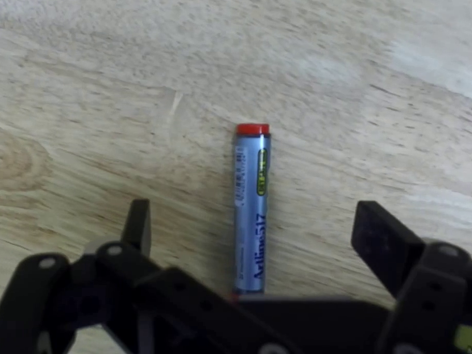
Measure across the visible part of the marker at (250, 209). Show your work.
True size ≈ 1.7 cm
Opposite edges: (235, 209), (267, 209)
Apparent size = 267 − 235 = 32 px
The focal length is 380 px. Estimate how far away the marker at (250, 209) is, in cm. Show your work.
Distance from the camera = focal length × true size ÷ apparent size = 380 × 1.7 ÷ 32 = 20.2 cm
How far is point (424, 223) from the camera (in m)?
0.221
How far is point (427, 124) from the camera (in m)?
0.214
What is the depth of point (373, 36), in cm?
20.7
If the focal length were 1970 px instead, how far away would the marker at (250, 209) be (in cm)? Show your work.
Distance from the camera = focal length × true size ÷ apparent size = 1970 × 1.7 ÷ 32 = 104.7 cm
